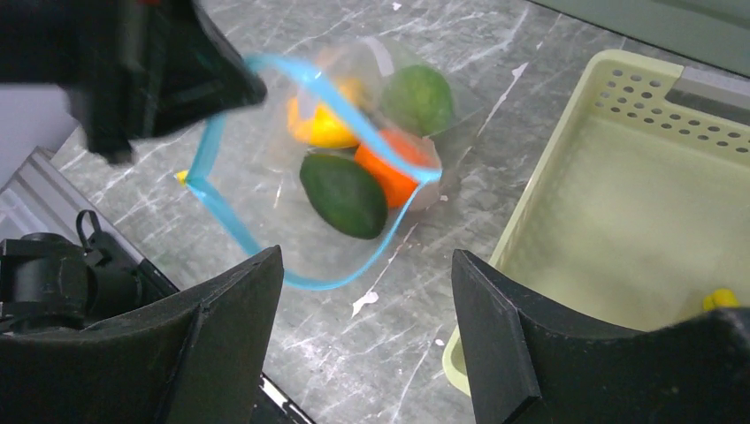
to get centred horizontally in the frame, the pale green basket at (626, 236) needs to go left.
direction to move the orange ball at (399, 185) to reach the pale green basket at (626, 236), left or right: right
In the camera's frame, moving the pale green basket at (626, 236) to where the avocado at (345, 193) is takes 253 millimetres to the left, 37 millimetres up and 35 millimetres back.
